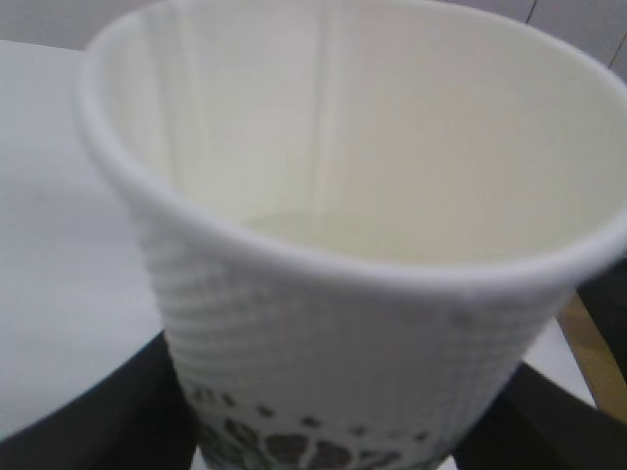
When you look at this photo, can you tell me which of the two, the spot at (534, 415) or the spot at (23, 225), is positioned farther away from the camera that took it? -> spot at (23, 225)
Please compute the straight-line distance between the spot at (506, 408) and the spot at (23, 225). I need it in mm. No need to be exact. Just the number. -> 231
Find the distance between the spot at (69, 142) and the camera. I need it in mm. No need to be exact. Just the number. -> 279
